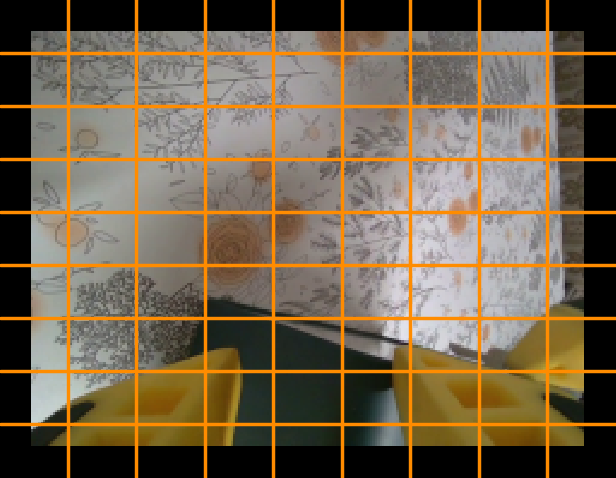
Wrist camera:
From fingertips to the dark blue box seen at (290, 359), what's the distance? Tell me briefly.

Approximately 3.0 cm.

